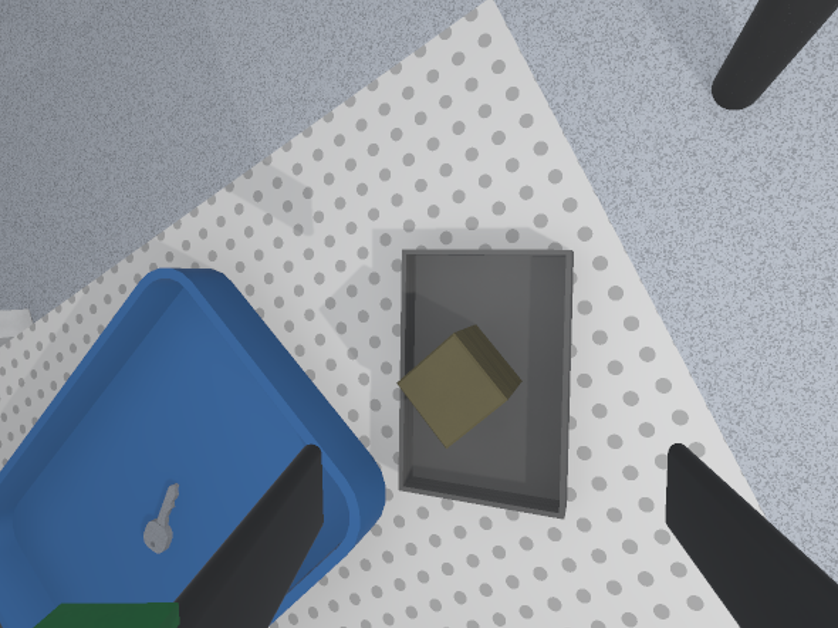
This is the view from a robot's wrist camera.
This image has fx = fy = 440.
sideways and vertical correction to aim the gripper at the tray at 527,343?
right 2.3 cm / up 1.2 cm
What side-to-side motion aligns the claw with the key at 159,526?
left 21.6 cm
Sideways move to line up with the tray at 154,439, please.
left 22.4 cm
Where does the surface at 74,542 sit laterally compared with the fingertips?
left 30.1 cm
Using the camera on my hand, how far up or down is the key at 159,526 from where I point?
down 12.7 cm
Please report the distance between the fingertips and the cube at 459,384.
8.6 cm
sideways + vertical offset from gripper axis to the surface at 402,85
left 4.4 cm / up 15.1 cm
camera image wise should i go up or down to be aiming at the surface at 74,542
down
